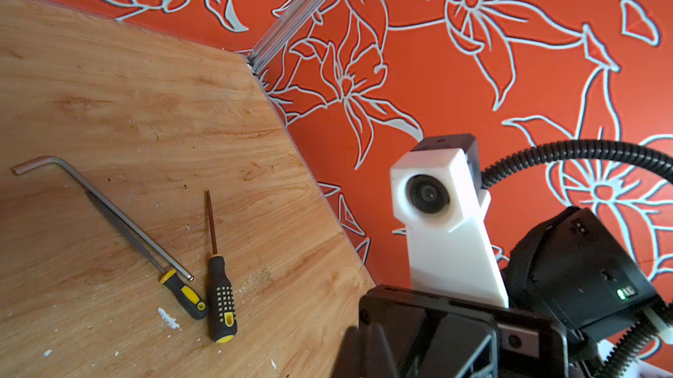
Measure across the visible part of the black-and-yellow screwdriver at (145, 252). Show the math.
Physical size ≈ 17.8 cm
Endpoints: (87, 190), (205, 316)
Size in pixels = √((205 − 87)² + (316 − 190)²) = 173 px
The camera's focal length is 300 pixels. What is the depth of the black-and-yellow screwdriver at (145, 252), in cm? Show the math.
Depth = focal length × physical size ÷ size in pixels = 300 × 17.8 ÷ 173 = 30.9 cm
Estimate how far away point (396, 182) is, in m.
0.14
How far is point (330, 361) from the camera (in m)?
0.46
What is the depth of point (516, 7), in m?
0.55
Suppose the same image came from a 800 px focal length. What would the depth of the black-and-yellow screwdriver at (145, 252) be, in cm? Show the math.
Depth = focal length × physical size ÷ size in pixels = 800 × 17.8 ÷ 173 = 82.3 cm
